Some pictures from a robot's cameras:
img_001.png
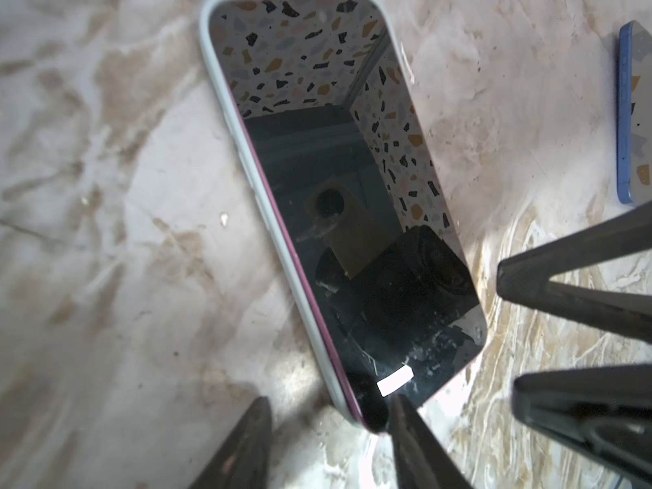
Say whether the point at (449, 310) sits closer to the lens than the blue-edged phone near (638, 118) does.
yes

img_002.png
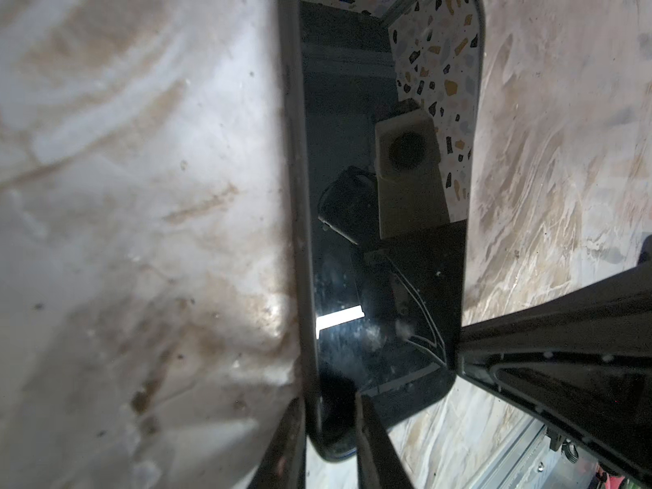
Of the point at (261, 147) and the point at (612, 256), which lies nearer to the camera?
the point at (261, 147)

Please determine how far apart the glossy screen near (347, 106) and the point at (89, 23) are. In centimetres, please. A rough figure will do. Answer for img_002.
6 cm

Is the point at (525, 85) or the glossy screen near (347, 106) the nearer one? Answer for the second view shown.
the glossy screen near (347, 106)

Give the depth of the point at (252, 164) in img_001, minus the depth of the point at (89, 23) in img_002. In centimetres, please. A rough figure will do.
4 cm

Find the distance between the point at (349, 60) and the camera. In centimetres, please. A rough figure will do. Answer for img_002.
8 cm

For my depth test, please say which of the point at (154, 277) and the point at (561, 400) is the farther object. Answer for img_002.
the point at (561, 400)

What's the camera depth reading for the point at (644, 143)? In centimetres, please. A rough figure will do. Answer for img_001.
24 cm

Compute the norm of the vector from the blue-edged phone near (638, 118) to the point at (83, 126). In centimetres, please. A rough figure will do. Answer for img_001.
38 cm

